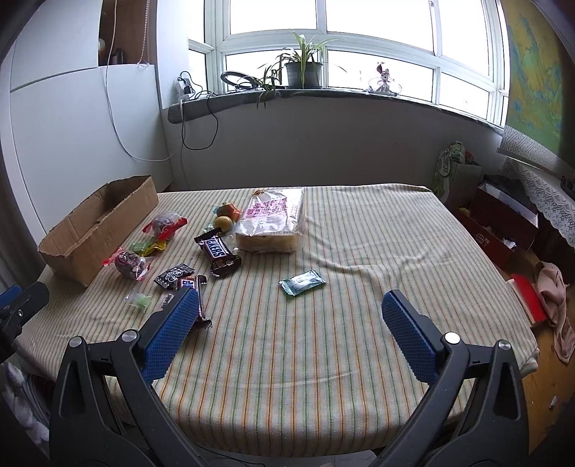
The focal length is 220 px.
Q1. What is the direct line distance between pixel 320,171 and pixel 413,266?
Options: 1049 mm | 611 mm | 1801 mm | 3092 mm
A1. 611 mm

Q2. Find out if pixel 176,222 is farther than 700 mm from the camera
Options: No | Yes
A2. No

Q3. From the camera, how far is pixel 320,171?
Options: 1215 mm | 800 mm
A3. 800 mm

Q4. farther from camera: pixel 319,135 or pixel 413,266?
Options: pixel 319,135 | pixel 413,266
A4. pixel 319,135

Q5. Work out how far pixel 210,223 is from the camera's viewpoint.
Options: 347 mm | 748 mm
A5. 347 mm

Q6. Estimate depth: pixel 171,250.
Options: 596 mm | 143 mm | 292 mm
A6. 292 mm

